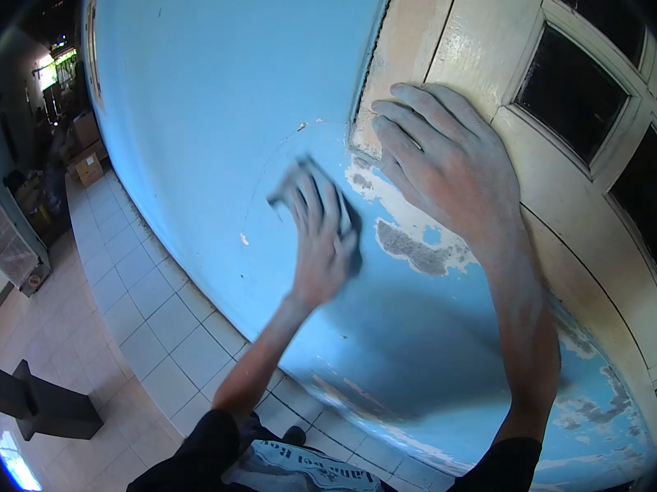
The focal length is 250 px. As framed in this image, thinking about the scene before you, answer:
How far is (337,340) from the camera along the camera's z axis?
0.553 metres

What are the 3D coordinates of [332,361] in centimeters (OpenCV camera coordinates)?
(1.2, 33.7, 68.3)

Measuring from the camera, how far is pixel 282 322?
1.058 ft

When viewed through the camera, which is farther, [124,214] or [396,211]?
[124,214]

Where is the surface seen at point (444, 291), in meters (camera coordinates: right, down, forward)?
(0.136, 0.053, 0.272)

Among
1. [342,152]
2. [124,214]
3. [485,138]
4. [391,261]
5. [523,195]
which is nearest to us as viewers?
[485,138]

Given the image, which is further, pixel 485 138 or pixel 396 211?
pixel 396 211

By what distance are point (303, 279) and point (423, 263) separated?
151 millimetres

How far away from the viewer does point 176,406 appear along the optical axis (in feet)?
3.641

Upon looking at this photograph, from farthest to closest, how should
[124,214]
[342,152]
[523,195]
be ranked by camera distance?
[124,214], [342,152], [523,195]

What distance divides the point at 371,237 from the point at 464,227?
14.0cm

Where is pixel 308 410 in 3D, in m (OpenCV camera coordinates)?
(-0.113, 0.930, 1.206)

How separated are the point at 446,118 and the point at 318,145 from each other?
15.7 cm

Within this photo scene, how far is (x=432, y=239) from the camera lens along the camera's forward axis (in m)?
0.242

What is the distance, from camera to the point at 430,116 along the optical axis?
140 mm

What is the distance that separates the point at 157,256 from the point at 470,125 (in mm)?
2046

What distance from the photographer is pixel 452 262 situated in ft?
0.789

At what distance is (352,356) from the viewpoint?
1.847 ft

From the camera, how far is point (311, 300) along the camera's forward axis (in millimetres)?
321

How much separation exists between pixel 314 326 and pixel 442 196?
50.3cm

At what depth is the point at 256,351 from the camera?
31.1cm

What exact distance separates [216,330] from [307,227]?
137.3 centimetres

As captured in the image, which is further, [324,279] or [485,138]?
[324,279]
